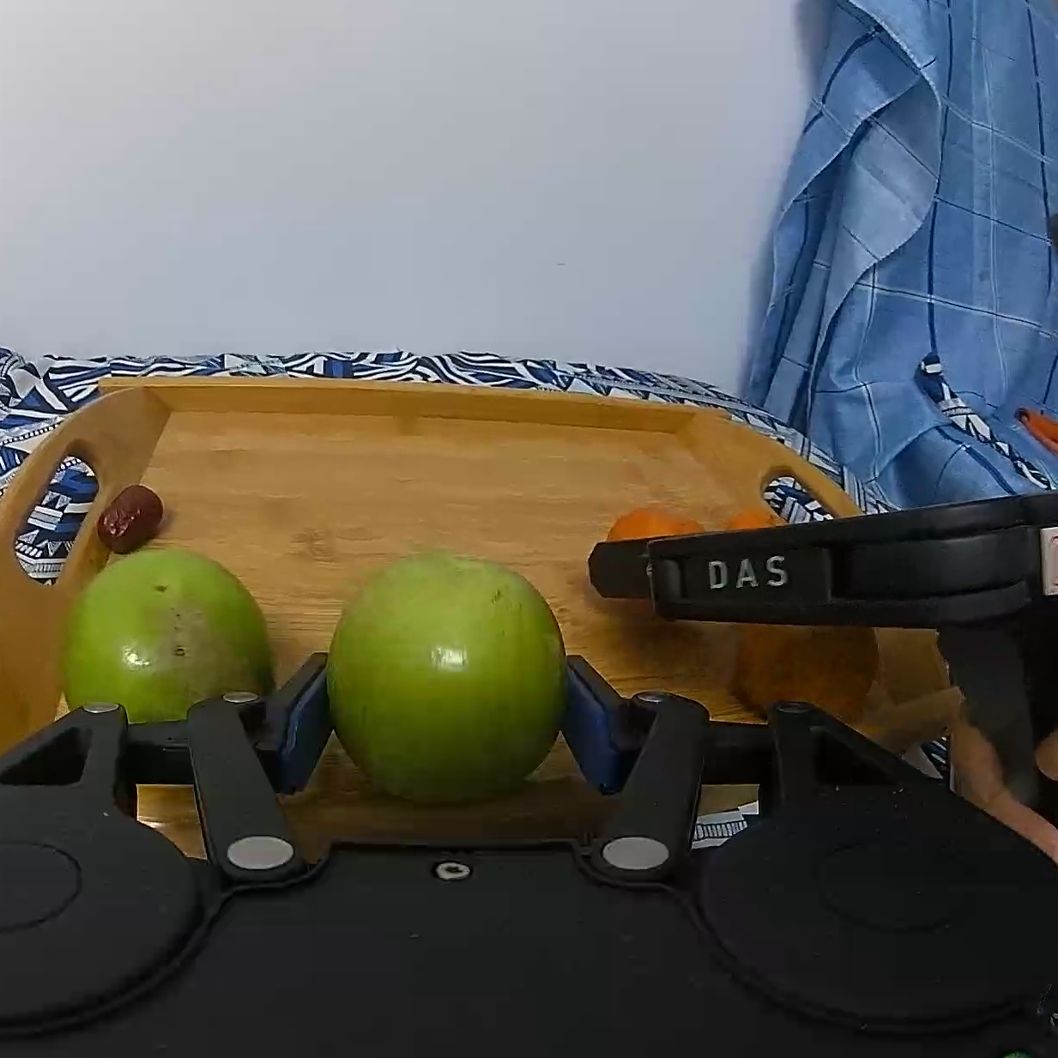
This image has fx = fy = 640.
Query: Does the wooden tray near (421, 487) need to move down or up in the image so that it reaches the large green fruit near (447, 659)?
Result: down
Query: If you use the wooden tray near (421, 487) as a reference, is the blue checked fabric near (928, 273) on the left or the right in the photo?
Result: right
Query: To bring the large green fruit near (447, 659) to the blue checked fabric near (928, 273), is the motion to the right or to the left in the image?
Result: right
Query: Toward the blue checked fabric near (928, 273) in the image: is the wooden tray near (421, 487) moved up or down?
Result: up
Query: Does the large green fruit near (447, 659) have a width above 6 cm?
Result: no
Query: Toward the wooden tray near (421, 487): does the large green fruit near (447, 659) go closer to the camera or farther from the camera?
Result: farther
